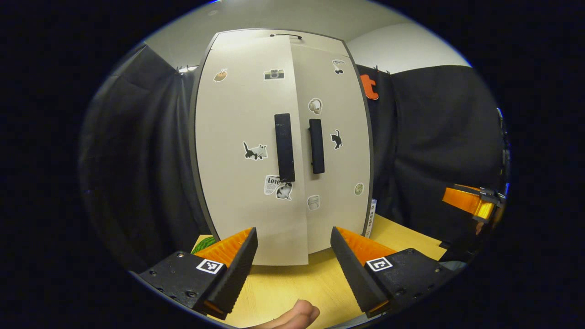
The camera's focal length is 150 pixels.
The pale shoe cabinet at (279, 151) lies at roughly 9.9 inches from the camera.
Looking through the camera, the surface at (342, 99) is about 14.7 inches away.
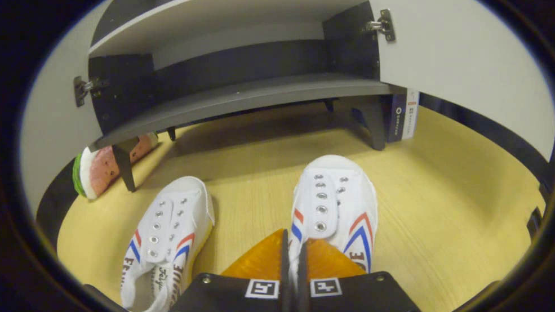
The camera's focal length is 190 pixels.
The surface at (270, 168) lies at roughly 7.8 inches from the camera.
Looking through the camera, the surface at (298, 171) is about 7.3 inches away.
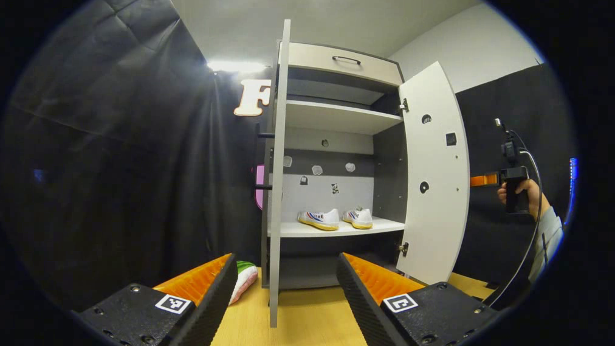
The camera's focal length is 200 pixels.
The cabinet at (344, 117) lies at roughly 26.8 inches from the camera.
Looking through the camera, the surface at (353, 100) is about 32.9 inches away.
